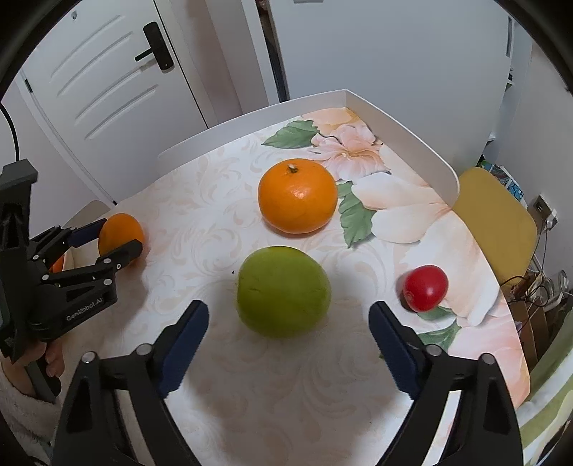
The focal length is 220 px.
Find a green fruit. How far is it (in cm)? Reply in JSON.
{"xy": [283, 295], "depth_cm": 10.5}
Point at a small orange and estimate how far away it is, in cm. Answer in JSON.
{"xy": [297, 190], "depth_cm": 14.2}
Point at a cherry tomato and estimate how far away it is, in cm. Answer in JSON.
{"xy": [424, 288], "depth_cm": 11.4}
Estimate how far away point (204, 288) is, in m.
0.165
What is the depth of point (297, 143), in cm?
23.8
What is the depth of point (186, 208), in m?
0.215
